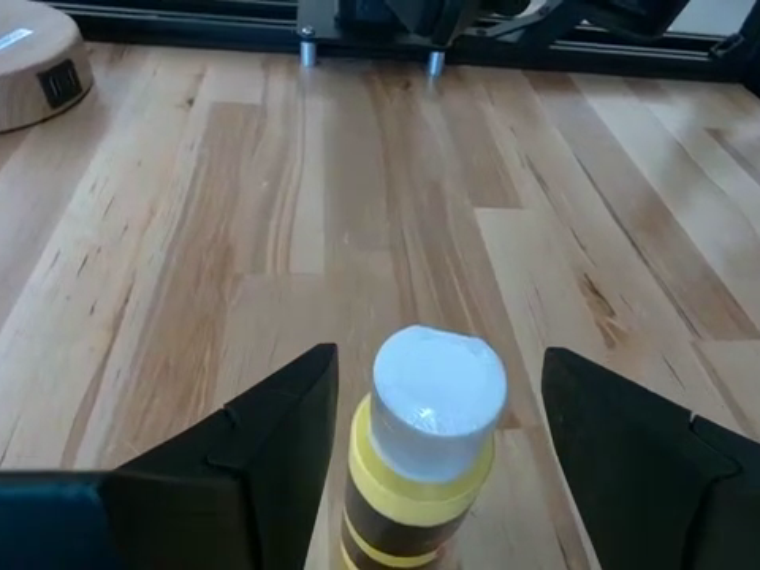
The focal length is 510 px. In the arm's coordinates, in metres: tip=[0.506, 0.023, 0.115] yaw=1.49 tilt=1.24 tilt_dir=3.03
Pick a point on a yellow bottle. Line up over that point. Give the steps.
Yellow bottle: pixel (417, 459)
Where the gripper would land: (444, 378)
Gap right in the image ≈ -0.005 m
Gap up in the image ≈ -0.014 m
Image right, in the arm's axes = (cos(yaw), sin(yaw)) = (cos(1.49), sin(1.49)) = (0.081, 0.997)
Image up, in the arm's axes = (-sin(yaw), cos(yaw)) = (-0.997, 0.081)
Move = gap right × image right + gap up × image up = -0.005 × (0.081, 0.997) + (-0.014) × (-0.997, 0.081) = (0.014, -0.006) m
New position = tip + move = (0.506, 0.023) + (0.014, -0.006) = (0.520, 0.017) m
Distance to move = √(0.014² + (-0.006)²) = 0.015 m
Lined up already (within 0.02 m)? 0.015 < 0.02, so yes
